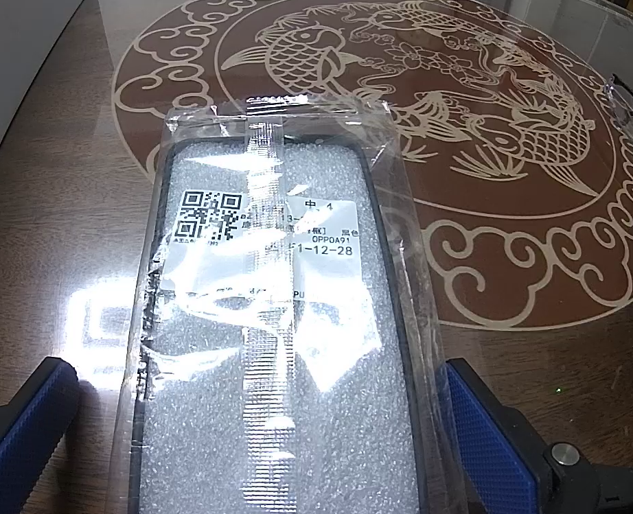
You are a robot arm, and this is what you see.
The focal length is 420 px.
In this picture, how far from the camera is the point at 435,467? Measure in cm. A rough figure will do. 10cm
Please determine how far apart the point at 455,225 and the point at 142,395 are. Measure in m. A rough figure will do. 0.12m
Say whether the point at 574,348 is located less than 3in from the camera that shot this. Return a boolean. false
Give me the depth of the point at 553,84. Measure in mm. 241mm
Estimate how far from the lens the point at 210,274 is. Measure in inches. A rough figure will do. 5in
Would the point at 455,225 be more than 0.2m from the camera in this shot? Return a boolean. false
